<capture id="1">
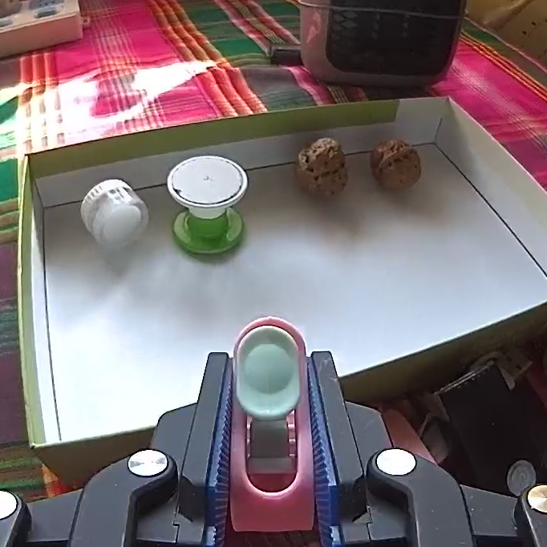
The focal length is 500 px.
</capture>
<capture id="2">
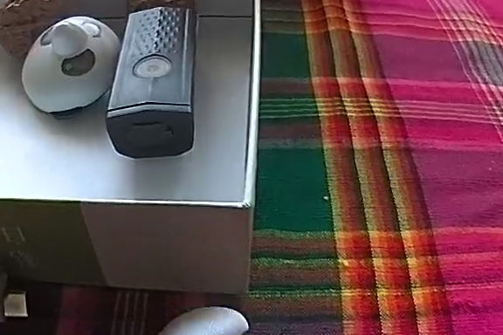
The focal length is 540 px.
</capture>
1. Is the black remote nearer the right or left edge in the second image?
Left.
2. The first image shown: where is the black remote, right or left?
Right.
